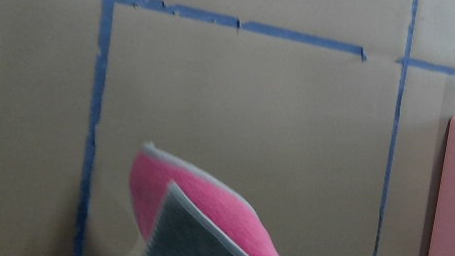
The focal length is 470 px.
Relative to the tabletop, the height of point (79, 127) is 0.0 cm.
